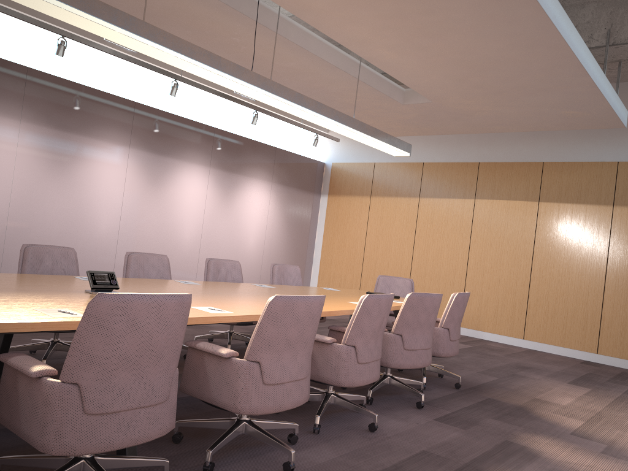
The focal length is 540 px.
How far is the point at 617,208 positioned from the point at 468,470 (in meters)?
6.37

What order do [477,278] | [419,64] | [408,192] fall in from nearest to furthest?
[419,64] → [477,278] → [408,192]

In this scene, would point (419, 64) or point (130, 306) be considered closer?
point (130, 306)

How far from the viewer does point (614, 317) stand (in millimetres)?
8049

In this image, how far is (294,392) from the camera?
2963 mm

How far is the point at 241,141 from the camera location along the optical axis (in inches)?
386

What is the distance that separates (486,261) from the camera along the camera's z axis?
9320 mm

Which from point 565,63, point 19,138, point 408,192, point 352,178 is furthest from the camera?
point 352,178

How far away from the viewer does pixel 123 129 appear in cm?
798

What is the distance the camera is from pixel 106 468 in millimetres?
2417

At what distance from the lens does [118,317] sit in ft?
6.82

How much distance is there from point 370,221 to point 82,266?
5485 mm

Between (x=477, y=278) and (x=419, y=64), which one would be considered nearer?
(x=419, y=64)

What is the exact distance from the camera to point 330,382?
3.59m

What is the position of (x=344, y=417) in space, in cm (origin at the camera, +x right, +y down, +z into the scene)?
(22, 133, 397)

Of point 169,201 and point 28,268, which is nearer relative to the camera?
point 28,268

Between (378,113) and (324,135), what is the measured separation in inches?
93.4

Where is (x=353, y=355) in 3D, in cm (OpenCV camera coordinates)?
(26, 79, 361)

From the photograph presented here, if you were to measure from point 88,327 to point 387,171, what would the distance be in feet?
29.9

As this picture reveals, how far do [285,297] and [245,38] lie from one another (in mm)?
3261

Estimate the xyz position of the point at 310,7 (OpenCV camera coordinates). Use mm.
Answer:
(-27, -1809, 4307)

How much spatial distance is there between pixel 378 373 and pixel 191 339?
2983 millimetres

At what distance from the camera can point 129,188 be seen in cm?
812
